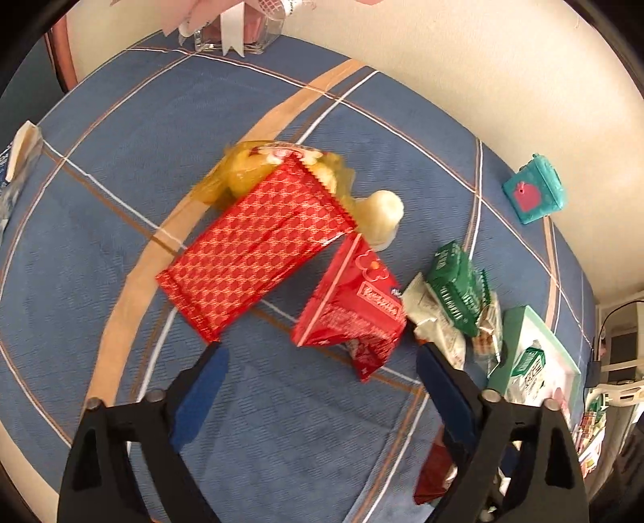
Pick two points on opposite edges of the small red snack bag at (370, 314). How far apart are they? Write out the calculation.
Physical size ≈ 5.5 cm
Endpoints: (318, 284), (402, 333)
Size in pixels = √((402 - 318)² + (333 - 284)²) = 97 px
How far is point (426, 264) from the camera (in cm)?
20.1
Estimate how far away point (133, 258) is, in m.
0.139
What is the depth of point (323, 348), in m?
0.162
